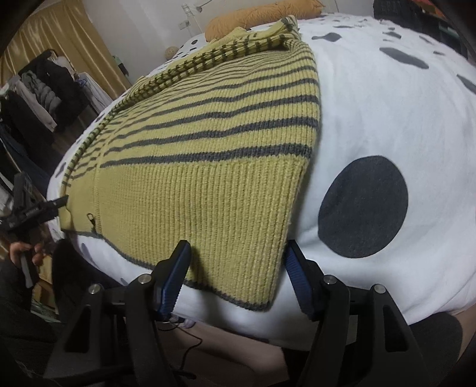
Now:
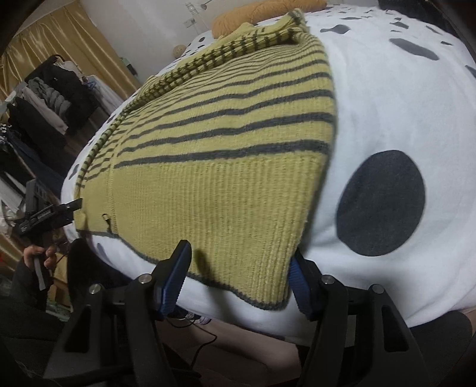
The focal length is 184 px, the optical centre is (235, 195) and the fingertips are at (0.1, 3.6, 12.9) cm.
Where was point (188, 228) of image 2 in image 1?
[172, 229]
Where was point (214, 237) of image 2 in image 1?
[197, 238]
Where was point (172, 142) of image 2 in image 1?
[158, 143]
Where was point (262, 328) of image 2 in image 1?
[246, 331]
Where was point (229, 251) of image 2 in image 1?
[212, 253]
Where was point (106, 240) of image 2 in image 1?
[90, 240]
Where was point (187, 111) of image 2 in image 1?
[175, 112]
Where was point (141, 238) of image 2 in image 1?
[125, 238]
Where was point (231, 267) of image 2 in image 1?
[214, 268]
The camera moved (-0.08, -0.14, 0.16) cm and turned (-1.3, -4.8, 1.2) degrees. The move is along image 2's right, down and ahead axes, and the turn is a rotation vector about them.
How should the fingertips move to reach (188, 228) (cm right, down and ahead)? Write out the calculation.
Match in image 1: (172, 229)
Lens distortion: small
With the camera's turn undone = (172, 229) rotated by (1.3, 4.8, -1.2) degrees = (190, 225)
Parallax in y = 225 − 228 = -3 px, too small to triangulate
Depth ≈ 12.7 cm
Right of the camera ≈ -3.4 cm
Down from the camera ≈ 2.3 cm
From the fingertips = (right, down, depth) − fingertips = (-3.4, 2.3, 12.7) − (0.1, 3.6, 12.9) = (-3.5, -1.3, -0.2) cm
If I closed now, would that point be between the fingertips? maybe
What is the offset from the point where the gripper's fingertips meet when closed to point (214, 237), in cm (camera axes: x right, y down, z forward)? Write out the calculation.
Match in image 1: (197, 238)
Lens distortion: small
With the camera's turn undone = (197, 238) rotated by (1.3, 4.8, -1.2) degrees = (214, 234)
Parallax in y = 234 − 237 = -3 px, too small to triangulate
Depth ≈ 11.6 cm
Right of the camera = (x − centre x) × depth ÷ focal length = (214 − 235) × 11.6 ÷ 184 = -1.3 cm
Down from the camera = (y − centre y) × depth ÷ focal length = (237 − 195) × 11.6 ÷ 184 = 2.6 cm
From the fingertips = (right, down, depth) − fingertips = (-1.3, 2.6, 11.6) − (0.1, 3.6, 12.9) = (-1.4, -1.0, -1.3) cm
If I closed now, would that point be between the fingertips? maybe
